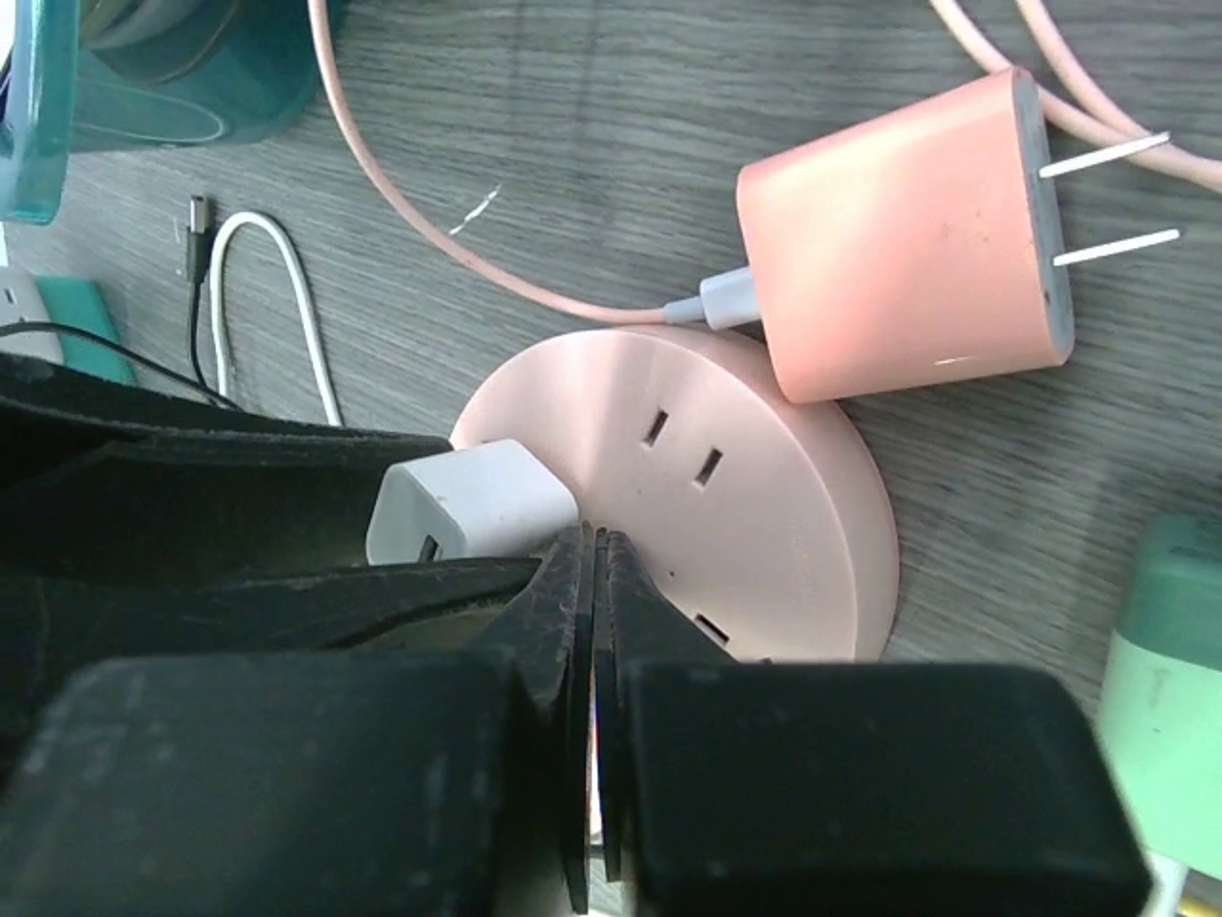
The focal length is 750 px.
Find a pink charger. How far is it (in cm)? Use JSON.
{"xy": [898, 239], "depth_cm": 10.9}
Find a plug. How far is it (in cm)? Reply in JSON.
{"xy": [468, 507], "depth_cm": 13.3}
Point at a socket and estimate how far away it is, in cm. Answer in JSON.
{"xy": [764, 497], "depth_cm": 12.9}
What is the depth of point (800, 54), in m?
0.140
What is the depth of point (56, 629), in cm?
7.1
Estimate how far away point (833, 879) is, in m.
0.029
